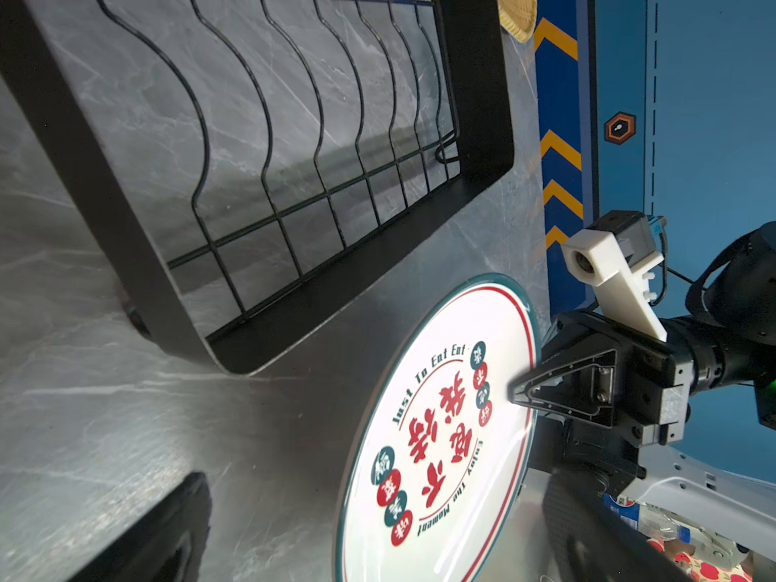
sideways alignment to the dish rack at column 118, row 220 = left by 7.0 cm
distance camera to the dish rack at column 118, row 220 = 9.0 cm
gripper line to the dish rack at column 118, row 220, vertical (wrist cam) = up by 6.5 cm
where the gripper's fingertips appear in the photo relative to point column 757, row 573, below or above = above
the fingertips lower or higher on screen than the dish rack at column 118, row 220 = lower
